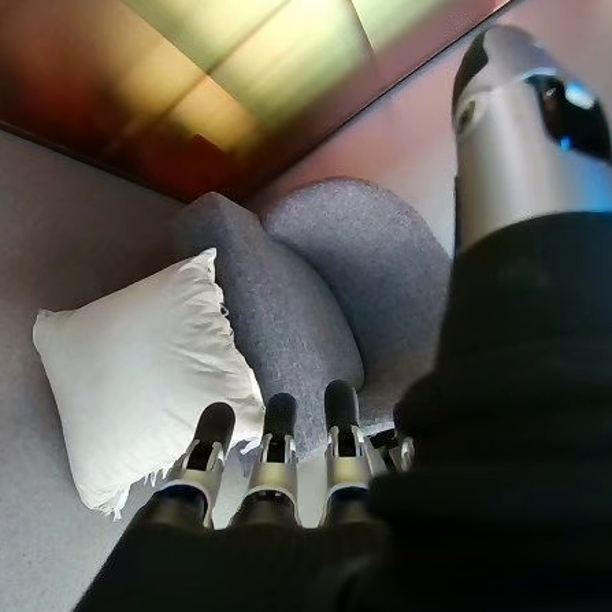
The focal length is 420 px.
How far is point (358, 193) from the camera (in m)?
1.15
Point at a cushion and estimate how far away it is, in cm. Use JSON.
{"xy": [143, 366], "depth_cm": 73.1}
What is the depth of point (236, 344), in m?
0.86
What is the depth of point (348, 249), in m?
1.28
